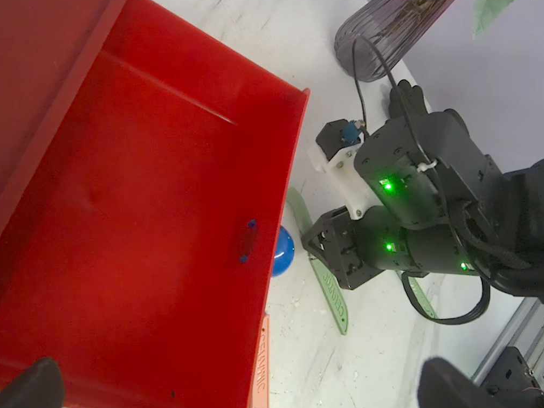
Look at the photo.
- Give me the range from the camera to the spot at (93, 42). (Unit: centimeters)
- ~15.5 centimeters
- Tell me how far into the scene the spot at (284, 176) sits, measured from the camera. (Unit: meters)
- ~0.205 meters
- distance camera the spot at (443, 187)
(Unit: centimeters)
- ~25.6 centimeters
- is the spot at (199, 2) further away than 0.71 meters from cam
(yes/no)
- No
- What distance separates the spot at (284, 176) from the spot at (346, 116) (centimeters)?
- ~37.8 centimeters
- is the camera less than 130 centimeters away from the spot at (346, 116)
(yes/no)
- Yes
